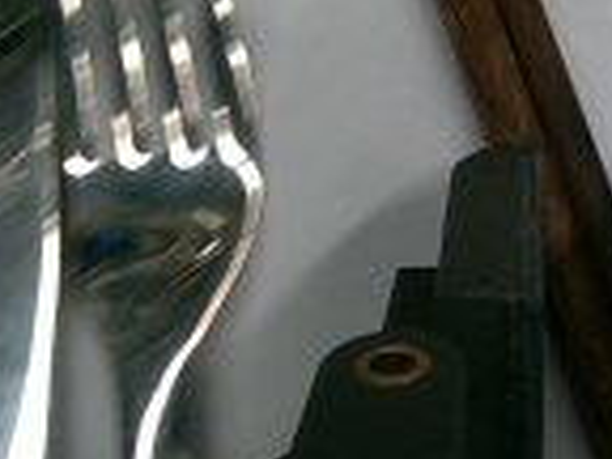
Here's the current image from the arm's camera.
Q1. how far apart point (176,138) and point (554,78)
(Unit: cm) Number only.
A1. 4.8

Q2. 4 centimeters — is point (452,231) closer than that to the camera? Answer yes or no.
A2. No

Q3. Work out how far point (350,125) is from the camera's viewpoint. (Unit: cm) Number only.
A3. 12.0

